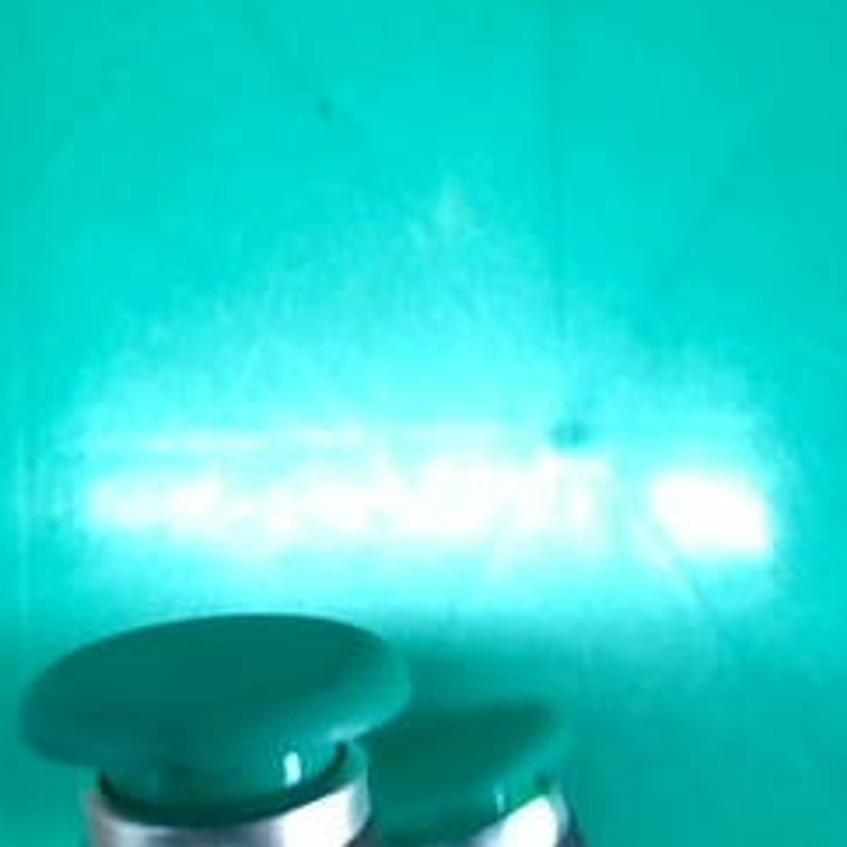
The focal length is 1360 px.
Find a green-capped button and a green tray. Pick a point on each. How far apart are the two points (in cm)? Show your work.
Green-capped button: at (201, 719), depth ~ 13.7 cm
Green tray: at (722, 225), depth ~ 22.7 cm
Difference across the image ~ 10.5 cm
Depth difference = 22.7 - 13.7 = 9.0 cm
Distance = sqrt(difference across the image**2 + depth difference**2) = sqrt(10.5**2 + 9.0**2) = 13.8 cm
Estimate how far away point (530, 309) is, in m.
0.227
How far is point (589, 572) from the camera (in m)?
0.226
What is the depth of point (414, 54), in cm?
22.8
